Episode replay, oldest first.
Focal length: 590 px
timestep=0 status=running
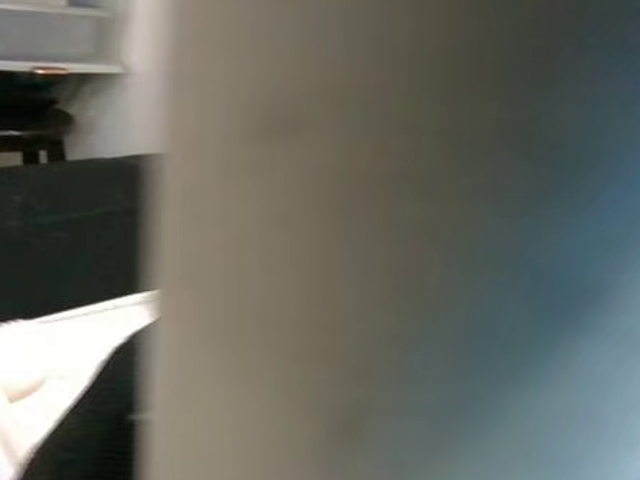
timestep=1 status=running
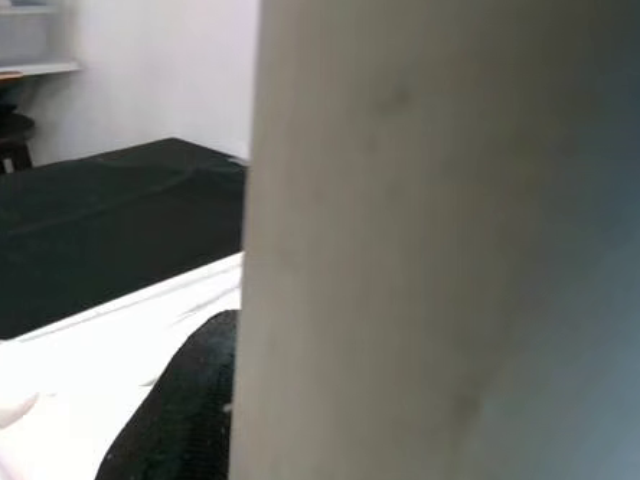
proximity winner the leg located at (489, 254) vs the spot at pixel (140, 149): the leg located at (489, 254)
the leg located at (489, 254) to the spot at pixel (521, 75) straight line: 13 millimetres
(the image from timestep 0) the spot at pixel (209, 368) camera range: 58 millimetres
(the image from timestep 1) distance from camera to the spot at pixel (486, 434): 50 millimetres
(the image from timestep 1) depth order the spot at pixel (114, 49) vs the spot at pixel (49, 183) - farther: the spot at pixel (114, 49)
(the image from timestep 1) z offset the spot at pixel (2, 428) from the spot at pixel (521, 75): 278 millimetres
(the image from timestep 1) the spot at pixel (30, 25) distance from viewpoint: 838 millimetres
